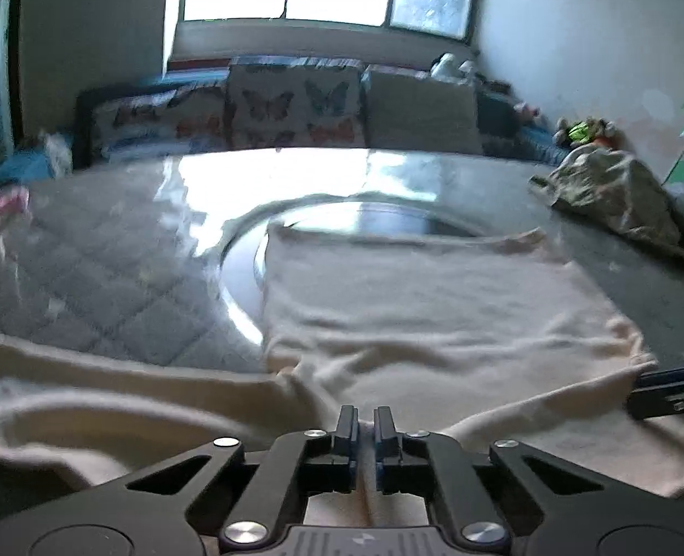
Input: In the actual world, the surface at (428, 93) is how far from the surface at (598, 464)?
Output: 200.1cm.
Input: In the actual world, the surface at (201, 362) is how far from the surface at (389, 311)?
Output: 13.2cm.
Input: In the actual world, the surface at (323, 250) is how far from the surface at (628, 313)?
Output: 29.0cm.
